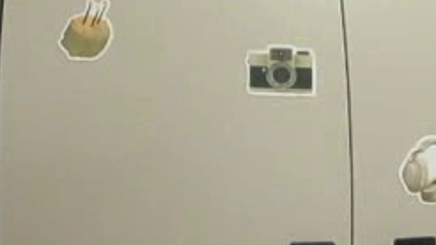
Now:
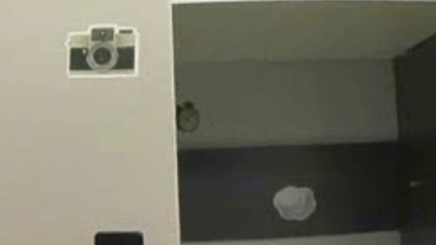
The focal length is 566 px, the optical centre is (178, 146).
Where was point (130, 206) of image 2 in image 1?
[311, 219]
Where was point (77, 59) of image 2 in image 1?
[257, 76]
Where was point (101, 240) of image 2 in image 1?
out of view
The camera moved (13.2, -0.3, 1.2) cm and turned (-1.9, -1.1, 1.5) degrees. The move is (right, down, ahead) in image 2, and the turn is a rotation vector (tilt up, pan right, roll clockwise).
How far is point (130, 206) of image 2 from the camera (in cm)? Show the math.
In image 1: (311, 219)
Lens distortion: too large to triangulate
Estimated depth ≈ 37.9 cm
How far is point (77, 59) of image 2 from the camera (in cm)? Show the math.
In image 1: (257, 76)
Lens distortion: too large to triangulate
Estimated depth ≈ 38.6 cm
